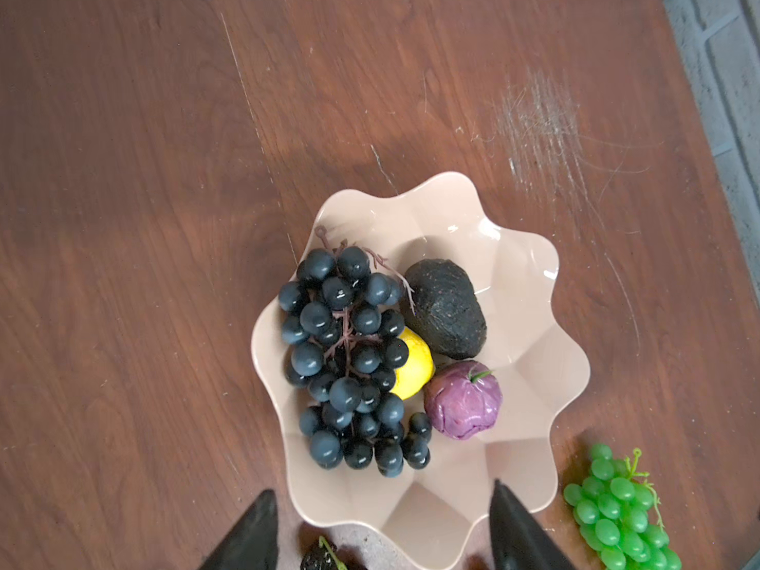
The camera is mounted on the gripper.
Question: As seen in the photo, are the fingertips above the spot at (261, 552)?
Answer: Yes.

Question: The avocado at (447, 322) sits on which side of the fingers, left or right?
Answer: Pretty sure it's right.

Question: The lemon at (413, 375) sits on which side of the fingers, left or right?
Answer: Pretty sure it's right.

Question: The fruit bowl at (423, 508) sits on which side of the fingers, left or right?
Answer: Pretty sure it's right.

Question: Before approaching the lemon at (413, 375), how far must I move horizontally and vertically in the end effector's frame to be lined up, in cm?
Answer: Aligning the claw with the lemon at (413, 375) in gripper coordinates takes 2.1 centimetres to the right and 6.4 centimetres down.

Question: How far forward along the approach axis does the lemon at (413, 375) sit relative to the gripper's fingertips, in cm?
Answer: About 13.6 centimetres along the axis.

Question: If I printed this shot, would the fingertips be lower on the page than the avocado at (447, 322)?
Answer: Yes.

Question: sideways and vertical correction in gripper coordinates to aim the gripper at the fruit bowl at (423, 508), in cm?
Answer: It's 2.8 centimetres to the right and 14.5 centimetres down in the gripper's frame.

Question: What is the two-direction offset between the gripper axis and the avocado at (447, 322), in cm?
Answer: The in-plane displacement from the gripper axis to the avocado at (447, 322) amounts to 4.8 centimetres to the right and 3.9 centimetres down.

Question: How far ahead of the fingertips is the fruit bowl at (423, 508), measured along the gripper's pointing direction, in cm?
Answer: Roughly 9.9 centimetres.

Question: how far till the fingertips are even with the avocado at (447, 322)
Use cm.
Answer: 16.2 centimetres in the pointing direction.

